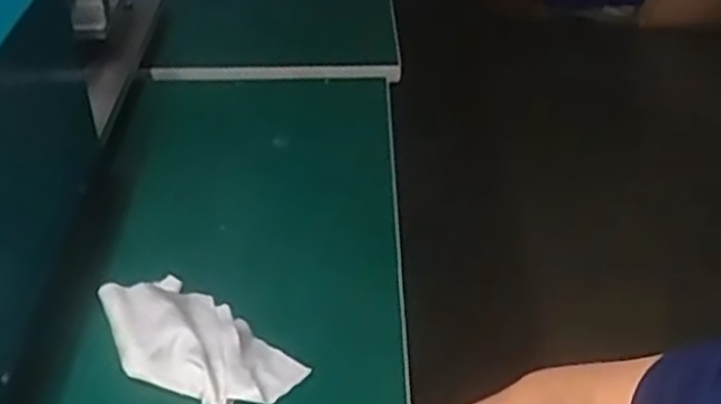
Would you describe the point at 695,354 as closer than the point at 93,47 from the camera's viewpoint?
Yes

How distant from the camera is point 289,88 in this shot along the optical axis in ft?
2.548

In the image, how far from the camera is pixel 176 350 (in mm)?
478

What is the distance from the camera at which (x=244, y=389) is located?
0.466 meters

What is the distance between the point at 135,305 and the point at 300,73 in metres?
0.331

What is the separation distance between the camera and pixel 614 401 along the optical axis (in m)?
0.383

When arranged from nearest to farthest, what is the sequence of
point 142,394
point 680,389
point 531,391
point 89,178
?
point 680,389 → point 531,391 → point 142,394 → point 89,178

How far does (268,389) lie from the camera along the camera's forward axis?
18.51 inches

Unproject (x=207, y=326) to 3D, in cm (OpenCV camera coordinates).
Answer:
(-9.1, 7.4, 50.3)

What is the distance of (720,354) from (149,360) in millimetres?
297

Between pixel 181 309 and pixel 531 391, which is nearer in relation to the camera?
pixel 531 391

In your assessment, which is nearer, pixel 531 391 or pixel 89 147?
pixel 531 391

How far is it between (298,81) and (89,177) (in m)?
0.230

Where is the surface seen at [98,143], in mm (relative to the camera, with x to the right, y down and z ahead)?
(-194, -44, 629)

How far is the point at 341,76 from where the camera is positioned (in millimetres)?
771

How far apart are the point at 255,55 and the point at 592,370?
1032mm

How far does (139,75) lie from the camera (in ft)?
2.565

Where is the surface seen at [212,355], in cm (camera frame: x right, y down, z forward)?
(-8.4, 8.7, 48.3)

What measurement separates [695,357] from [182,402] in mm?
265

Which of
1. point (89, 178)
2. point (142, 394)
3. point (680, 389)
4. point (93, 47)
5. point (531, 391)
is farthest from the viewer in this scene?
point (93, 47)

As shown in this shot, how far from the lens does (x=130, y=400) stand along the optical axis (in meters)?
0.469

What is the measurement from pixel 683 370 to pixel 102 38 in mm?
570

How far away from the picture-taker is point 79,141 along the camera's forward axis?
0.602 metres
